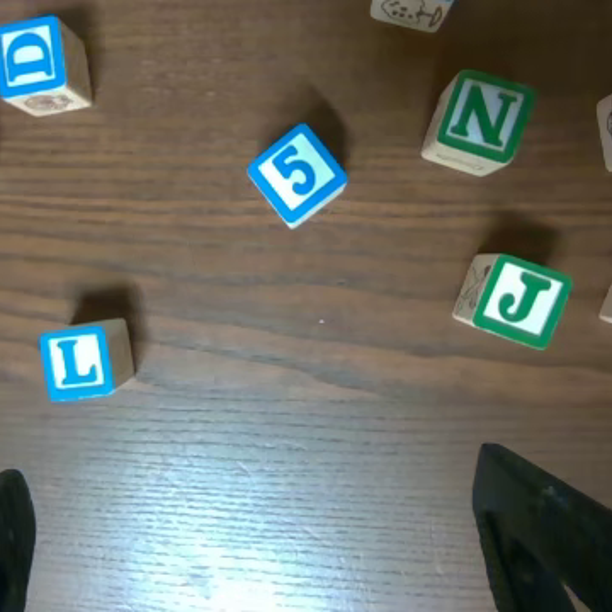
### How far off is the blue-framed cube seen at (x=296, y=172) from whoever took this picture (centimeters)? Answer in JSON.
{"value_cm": 22}

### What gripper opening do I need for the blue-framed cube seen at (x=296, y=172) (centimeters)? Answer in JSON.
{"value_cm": 3}

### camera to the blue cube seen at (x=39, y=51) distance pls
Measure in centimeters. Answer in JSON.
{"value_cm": 23}

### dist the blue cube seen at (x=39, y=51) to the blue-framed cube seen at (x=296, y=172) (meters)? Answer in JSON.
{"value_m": 0.12}

